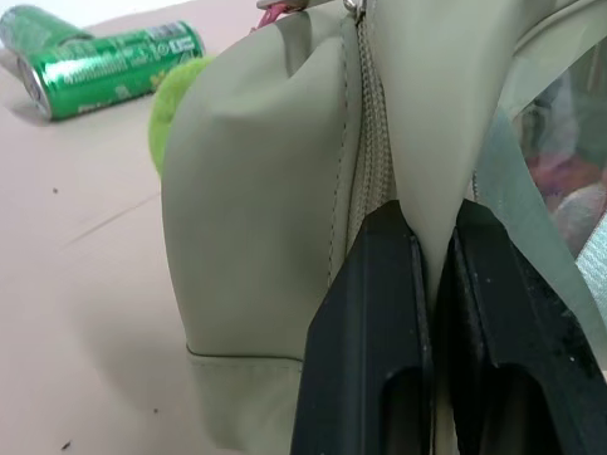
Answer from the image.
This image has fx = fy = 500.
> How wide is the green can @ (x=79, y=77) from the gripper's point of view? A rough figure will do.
0.05m
